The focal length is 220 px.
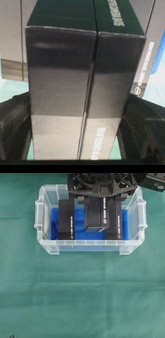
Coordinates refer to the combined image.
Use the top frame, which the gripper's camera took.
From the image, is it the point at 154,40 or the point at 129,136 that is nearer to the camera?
the point at 129,136

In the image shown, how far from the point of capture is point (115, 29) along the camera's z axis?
0.096 m

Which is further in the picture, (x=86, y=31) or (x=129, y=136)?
(x=129, y=136)

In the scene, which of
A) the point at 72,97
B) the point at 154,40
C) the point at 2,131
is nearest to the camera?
the point at 2,131

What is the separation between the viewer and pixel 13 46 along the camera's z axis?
0.288 meters

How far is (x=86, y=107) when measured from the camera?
4.79 inches

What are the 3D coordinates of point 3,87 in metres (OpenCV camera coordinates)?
(-0.115, 0.007, 0.321)

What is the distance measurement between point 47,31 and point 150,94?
0.313m

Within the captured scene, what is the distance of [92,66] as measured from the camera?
104mm

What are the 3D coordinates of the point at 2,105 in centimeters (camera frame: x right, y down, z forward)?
(-4.0, 1.2, 11.0)

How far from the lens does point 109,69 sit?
10.5cm

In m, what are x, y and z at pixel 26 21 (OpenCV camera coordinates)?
(-0.069, -0.075, 0.274)

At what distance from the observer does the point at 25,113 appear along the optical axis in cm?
12.0

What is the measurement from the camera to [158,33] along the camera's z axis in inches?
10.47

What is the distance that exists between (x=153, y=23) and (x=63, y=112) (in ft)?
0.613

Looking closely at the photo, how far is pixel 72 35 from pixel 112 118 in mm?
56

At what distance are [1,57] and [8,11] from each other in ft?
0.205

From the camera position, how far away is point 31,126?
0.129 metres

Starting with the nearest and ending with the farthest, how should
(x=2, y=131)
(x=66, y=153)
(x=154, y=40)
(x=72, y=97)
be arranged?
(x=2, y=131) < (x=72, y=97) < (x=66, y=153) < (x=154, y=40)

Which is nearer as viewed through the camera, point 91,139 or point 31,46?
point 31,46

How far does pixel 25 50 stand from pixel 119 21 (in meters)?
0.212

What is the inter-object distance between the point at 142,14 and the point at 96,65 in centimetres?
17.9

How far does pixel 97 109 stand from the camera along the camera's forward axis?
0.395 ft
